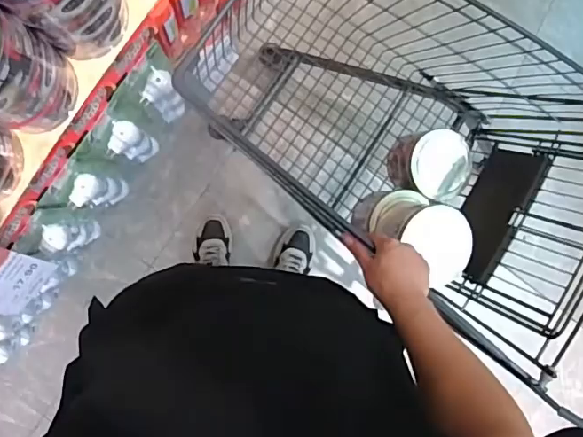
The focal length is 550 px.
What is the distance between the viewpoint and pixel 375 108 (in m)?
1.102

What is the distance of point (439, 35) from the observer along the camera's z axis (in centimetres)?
91.9

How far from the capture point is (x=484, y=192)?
3.294 ft

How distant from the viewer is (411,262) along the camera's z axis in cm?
70.3

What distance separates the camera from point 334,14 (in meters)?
1.040

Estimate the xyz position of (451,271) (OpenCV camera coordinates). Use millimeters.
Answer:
(283, 97, 931)

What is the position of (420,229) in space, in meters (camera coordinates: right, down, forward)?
(0.237, 0.024, 0.981)

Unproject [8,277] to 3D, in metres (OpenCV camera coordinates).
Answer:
(-0.480, 0.114, 0.847)

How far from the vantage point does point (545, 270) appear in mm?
803

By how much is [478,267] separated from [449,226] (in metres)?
0.091

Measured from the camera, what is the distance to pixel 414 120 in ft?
3.657

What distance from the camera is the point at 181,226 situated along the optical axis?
57.02 inches

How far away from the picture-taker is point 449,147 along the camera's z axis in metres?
1.031
